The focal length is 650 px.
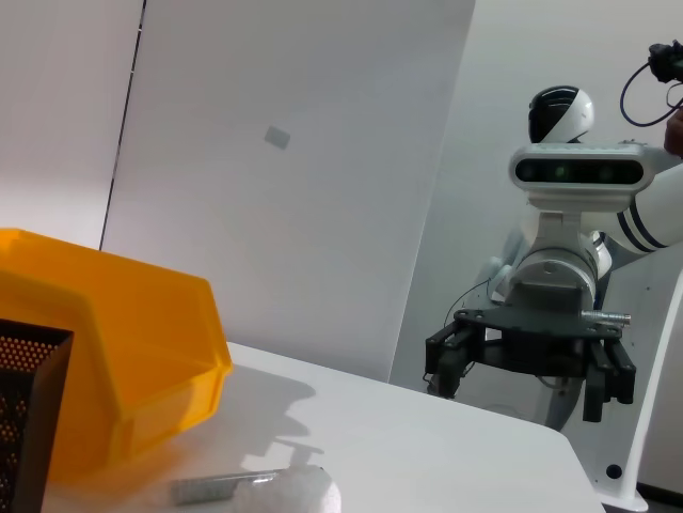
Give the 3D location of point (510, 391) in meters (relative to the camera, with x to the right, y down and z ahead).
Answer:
(0.665, 0.501, 2.469)

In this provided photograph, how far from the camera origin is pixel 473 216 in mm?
2672

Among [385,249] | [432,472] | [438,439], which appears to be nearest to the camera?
[432,472]

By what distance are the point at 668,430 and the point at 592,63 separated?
56.23 inches

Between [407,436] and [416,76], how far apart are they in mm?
422

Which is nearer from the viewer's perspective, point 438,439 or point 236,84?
point 438,439

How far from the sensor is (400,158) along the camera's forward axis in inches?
30.97

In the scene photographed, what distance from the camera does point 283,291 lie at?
32.01 inches

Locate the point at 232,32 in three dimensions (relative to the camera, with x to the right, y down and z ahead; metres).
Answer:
(-0.125, -0.277, 0.799)

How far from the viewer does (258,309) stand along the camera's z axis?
2.684ft

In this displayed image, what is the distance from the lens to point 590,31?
8.395ft

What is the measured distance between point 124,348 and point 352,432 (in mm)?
213

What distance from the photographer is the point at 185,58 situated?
0.808 metres

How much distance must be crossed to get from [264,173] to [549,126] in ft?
4.389

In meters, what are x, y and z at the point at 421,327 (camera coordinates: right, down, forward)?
(0.361, 0.286, 2.713)

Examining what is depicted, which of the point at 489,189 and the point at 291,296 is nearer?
the point at 291,296

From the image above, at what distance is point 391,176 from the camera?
0.789 meters

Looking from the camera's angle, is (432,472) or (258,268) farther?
(258,268)

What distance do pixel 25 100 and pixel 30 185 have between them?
0.087 metres

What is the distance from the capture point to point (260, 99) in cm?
80.0

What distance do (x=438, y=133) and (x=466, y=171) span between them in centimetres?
194.0

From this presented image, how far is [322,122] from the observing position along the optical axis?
0.793 meters

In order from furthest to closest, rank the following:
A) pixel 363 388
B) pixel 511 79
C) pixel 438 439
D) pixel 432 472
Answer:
1. pixel 511 79
2. pixel 363 388
3. pixel 438 439
4. pixel 432 472
